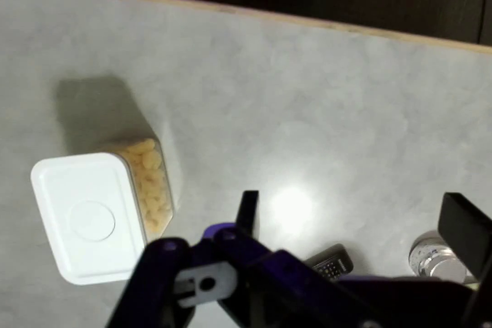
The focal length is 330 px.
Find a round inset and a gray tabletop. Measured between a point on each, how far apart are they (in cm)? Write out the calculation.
Round inset: at (91, 220), depth ≈ 38.6 cm
Gray tabletop: at (340, 109), depth ≈ 53.4 cm
Gap in the image plane ≈ 34.5 cm
Depth gap = 53.4 - 38.6 = 14.8 cm
Distance = sqrt(gap in the image plane^2 + depth gap^2) = sqrt(34.5^2 + 14.8^2) = 37.5 cm
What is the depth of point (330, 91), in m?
0.525
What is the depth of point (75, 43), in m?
0.489
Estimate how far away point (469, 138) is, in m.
0.544
